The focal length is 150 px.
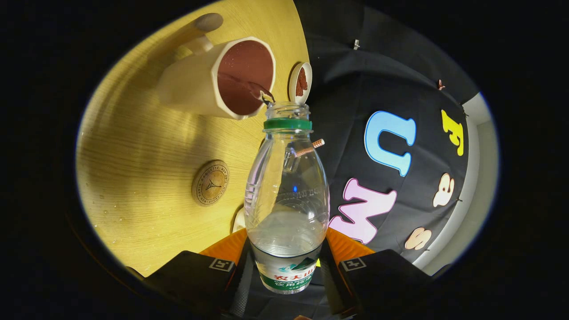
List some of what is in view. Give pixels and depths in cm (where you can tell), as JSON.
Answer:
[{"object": "clear plastic bottle", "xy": [286, 195]}, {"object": "cream cup", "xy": [191, 84]}, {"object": "small round dish", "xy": [300, 82], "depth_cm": 45.9}, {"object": "black cloth wall", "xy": [382, 80], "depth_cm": 59.1}, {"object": "wooden table", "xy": [146, 146]}, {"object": "round cork coaster", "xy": [210, 182], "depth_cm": 23.3}]

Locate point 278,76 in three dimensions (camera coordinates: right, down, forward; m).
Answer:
(-0.031, -0.295, 0.342)

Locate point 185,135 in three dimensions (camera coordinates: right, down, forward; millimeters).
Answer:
(-144, -48, 163)

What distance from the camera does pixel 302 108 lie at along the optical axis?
92 millimetres

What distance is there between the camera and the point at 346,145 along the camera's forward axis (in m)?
0.631

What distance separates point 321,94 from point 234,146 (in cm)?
62.4

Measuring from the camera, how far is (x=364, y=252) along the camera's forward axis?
0.243 ft

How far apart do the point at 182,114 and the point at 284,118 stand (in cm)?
15.6

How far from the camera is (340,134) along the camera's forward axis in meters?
0.640

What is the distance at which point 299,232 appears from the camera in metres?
0.085

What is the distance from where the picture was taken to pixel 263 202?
3.46 inches

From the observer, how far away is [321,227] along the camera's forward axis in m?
0.092

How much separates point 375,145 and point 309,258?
2.218 feet

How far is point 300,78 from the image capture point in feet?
1.451

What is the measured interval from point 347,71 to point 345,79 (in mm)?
83

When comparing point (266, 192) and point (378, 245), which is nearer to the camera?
point (266, 192)

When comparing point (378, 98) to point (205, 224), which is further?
point (378, 98)

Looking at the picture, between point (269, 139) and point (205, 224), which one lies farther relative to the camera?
point (205, 224)
